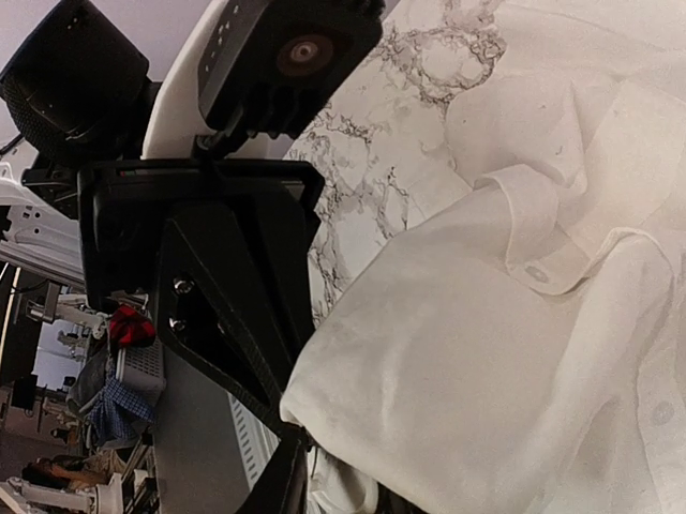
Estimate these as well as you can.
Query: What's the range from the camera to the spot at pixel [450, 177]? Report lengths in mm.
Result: Close to 289 mm.
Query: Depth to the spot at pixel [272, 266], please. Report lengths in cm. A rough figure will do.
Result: 11 cm, roughly.
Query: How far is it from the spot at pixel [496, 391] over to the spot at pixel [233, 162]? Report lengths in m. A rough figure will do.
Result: I get 0.12 m.
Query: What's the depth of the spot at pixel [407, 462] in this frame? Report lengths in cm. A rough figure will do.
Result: About 7 cm from the camera.
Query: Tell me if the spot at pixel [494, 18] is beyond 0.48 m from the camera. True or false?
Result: False
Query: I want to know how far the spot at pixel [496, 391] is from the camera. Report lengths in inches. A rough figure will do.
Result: The camera is 3 in from the spot at pixel [496, 391].
